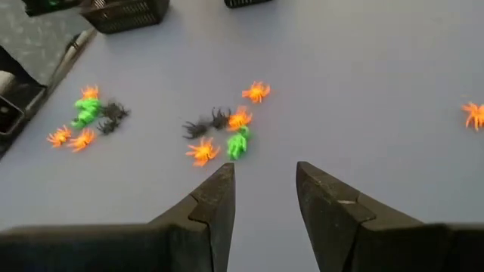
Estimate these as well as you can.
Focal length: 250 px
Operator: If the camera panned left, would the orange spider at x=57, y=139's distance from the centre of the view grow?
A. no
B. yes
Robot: A. no
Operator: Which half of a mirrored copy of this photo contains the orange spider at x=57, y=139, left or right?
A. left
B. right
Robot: B. right
